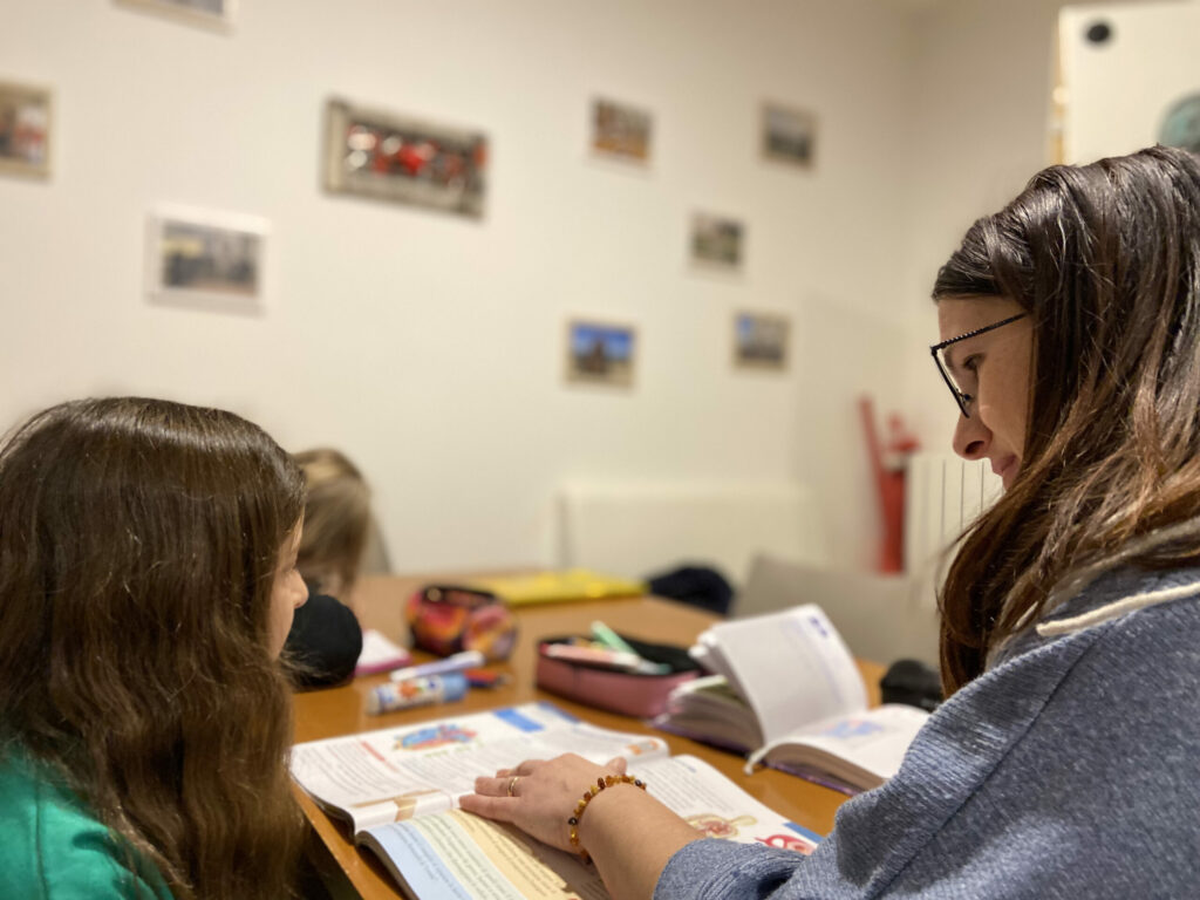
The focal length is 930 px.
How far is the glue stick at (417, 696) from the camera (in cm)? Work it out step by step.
Endpoints: (366, 701), (468, 684)
Real size ≈ 14.0 cm
Apparent size = √((468 − 366)² + (701 − 684)²) = 103 px
Distance from the camera = focal length × real size ÷ apparent size = 930 × 14.0 ÷ 103 = 126.4 cm
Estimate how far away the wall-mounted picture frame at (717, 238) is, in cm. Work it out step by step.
Endpoints: (718, 214), (718, 269)
Real size ≈ 20.6 cm
Apparent size = 269 − 214 = 55 px
Distance from the camera = focal length × real size ÷ apparent size = 930 × 20.6 ÷ 55 = 348.3 cm
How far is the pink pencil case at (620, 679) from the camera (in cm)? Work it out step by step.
Endpoints: (536, 644), (705, 673)
Real size ≈ 23.3 cm
Apparent size = √((705 − 536)² + (673 − 644)²) = 171 px
Distance from the camera = focal length × real size ÷ apparent size = 930 × 23.3 ÷ 171 = 126.7 cm
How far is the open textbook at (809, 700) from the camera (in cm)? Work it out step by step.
Endpoints: (689, 648), (904, 757)
Real size ≈ 30.3 cm
Apparent size = √((904 − 689)² + (757 − 648)²) = 241 px
Distance from the camera = focal length × real size ÷ apparent size = 930 × 30.3 ÷ 241 = 116.9 cm
